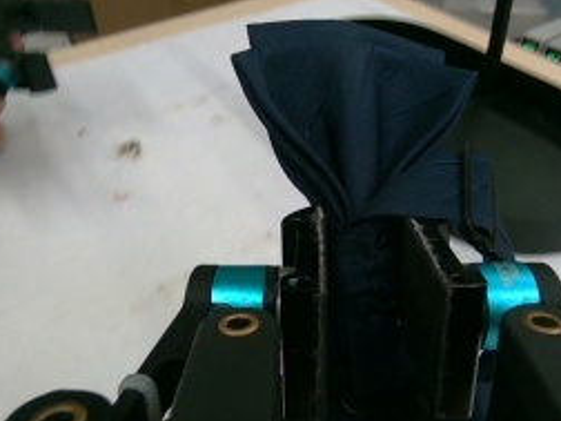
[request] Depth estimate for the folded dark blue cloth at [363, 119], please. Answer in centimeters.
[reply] 10.9
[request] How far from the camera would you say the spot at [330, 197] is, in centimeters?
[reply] 10.7
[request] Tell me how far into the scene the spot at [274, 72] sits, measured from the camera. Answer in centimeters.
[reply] 11.5
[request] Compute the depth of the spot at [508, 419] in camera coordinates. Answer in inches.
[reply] 2.6
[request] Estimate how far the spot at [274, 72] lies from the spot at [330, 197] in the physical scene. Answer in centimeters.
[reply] 3.3
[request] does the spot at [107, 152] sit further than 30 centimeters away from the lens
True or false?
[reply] True
